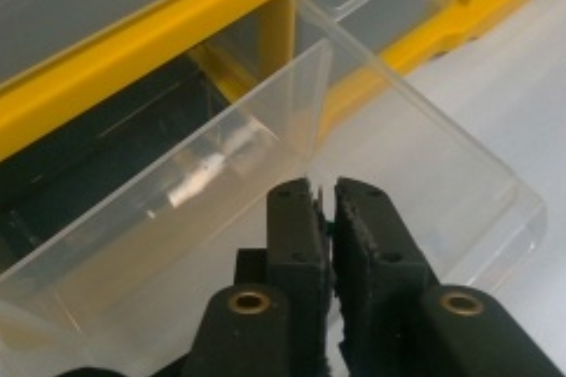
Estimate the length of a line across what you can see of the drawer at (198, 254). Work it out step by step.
Real span ≈ 12.0 cm
Edges: (2, 373), (435, 112)
Span in the image = sqrt((435 - 2)^2 + (373 - 112)^2) = 506 px
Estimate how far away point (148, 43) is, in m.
0.126
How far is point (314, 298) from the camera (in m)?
0.080
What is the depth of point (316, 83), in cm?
16.5
